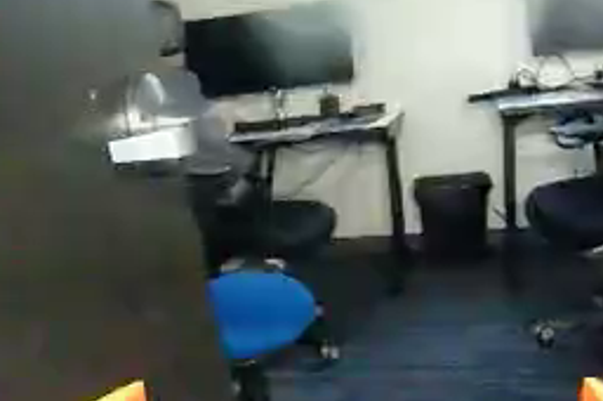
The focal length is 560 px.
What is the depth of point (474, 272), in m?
2.61
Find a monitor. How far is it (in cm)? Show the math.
Pixel: (297, 45)
Endpoints: (186, 61), (352, 39)
Apparent size = sqrt((352 - 186)**2 + (61 - 39)**2) = 167 px
Actual size ~ 80.5 cm
Depth = focal length * actual size / apparent size = 560 * 80.5 / 167 = 269.9 cm
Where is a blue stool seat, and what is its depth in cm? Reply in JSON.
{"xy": [267, 310], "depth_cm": 114.6}
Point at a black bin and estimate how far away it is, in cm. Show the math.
Pixel: (455, 199)
Endpoints: (422, 218), (486, 218)
Apparent size = 486 - 422 = 64 px
Actual size ~ 30.5 cm
Depth = focal length * actual size / apparent size = 560 * 30.5 / 64 = 266.9 cm
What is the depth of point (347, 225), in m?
3.10
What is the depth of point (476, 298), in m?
2.35
